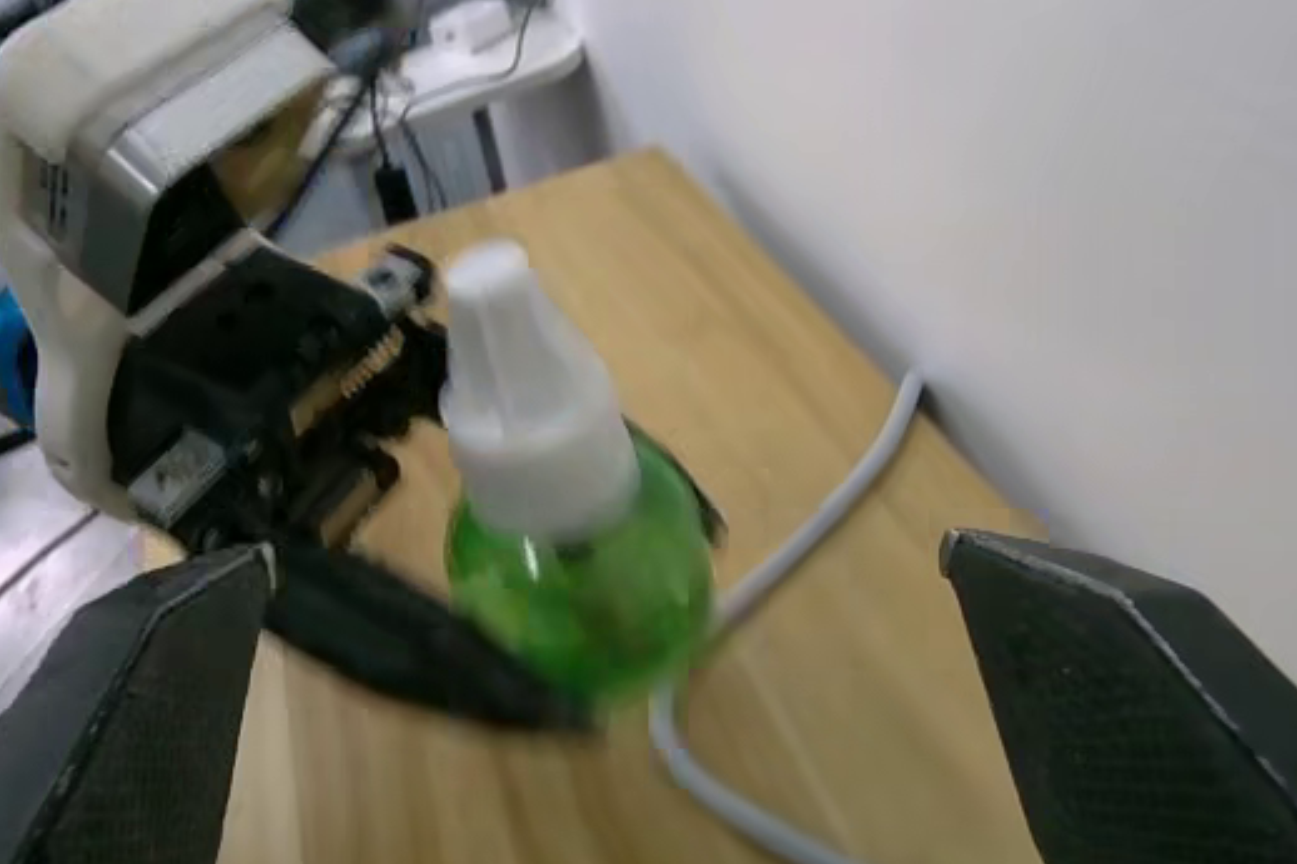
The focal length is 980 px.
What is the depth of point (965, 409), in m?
0.365
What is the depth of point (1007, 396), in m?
0.336
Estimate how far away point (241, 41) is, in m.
0.143
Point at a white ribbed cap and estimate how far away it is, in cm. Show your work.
Pixel: (542, 449)
Opposite edges: (475, 248), (571, 536)
Size in the image = √((571 - 475)² + (536 - 248)²) = 304 px
Real size ≈ 5.0 cm
Depth = focal length × real size / size in the image = 980 × 5.0 / 304 = 16.1 cm
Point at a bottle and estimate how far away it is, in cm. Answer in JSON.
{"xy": [574, 549], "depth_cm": 16.6}
